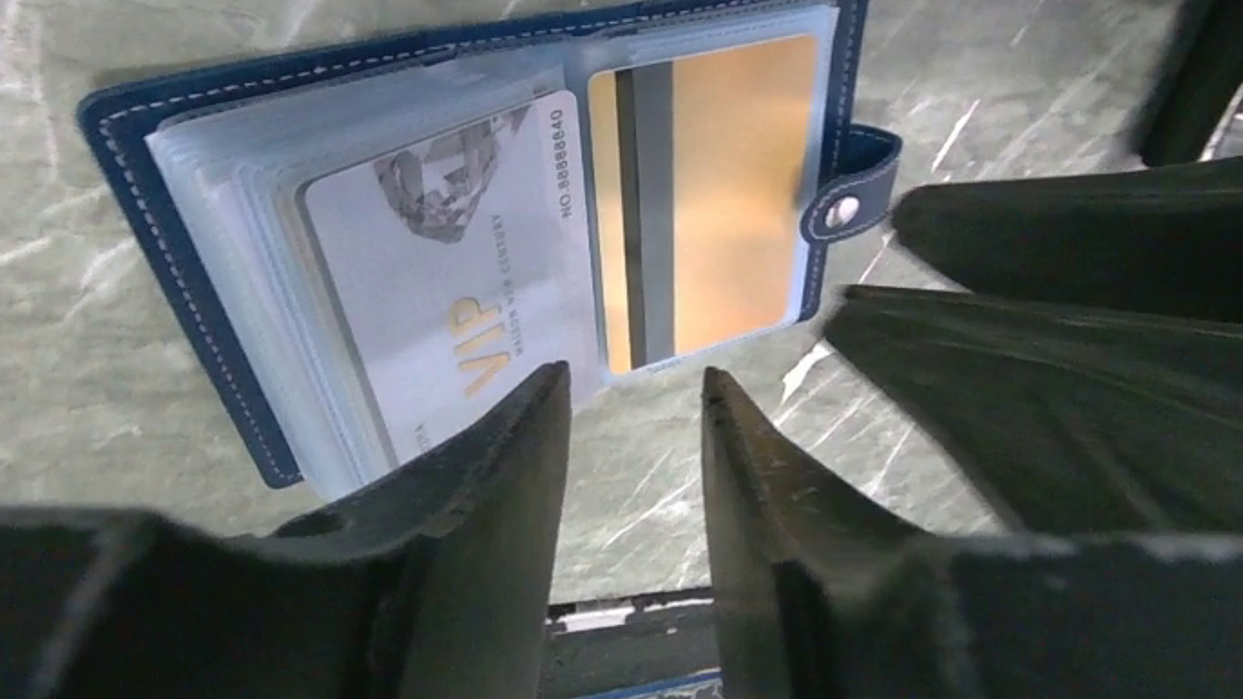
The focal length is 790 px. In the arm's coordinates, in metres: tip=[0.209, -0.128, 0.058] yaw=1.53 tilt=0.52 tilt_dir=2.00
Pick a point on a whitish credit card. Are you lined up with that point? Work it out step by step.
Whitish credit card: at (452, 220)
Going straight down, the gripper lands at: (566, 279)
Gap right in the image ~ -0.023 m
Gap up in the image ~ 0.024 m
Image right, in the arm's axes = (cos(yaw), sin(yaw)) = (cos(1.53), sin(1.53)) = (0.041, 0.999)
Image up, in the arm's axes = (-sin(yaw), cos(yaw)) = (-0.999, 0.041)
Move = gap right * image right + gap up * image up = -0.023 * (0.041, 0.999) + 0.024 * (-0.999, 0.041) = (-0.025, -0.022) m
Goal = tip + move = (0.209, -0.128) + (-0.025, -0.022) = (0.184, -0.150) m
Distance to move = sqrt((-0.025)**2 + (-0.022)**2) = 0.033 m
Lined up (within 0.02 m)? 0.033 >= 0.02, so no
